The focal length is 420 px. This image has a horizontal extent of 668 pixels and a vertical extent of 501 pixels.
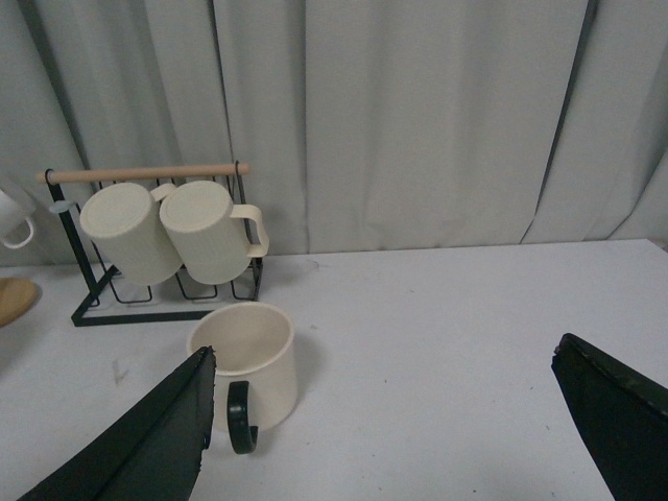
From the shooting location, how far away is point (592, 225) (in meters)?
0.641

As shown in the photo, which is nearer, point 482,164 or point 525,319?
point 525,319

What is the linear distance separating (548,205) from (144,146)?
1.860 ft

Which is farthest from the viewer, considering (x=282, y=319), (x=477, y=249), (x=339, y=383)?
(x=477, y=249)

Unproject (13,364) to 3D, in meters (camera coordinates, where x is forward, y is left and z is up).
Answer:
(0.463, 0.362, -0.123)

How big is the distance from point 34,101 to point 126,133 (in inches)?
4.06

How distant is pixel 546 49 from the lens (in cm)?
47.4

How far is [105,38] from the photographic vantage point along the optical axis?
1.476 ft

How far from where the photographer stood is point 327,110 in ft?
1.654

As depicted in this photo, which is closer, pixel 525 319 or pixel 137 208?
pixel 137 208

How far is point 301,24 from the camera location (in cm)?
45.6

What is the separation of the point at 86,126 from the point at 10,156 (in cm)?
10.5

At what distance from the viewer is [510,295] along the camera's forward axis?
1.809 feet

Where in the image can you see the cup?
[249,360]

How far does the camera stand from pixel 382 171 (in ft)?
1.846

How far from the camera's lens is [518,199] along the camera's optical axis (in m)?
0.600

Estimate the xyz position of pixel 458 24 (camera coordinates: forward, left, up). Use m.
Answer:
(0.458, -0.138, 0.257)

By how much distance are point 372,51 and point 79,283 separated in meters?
0.512
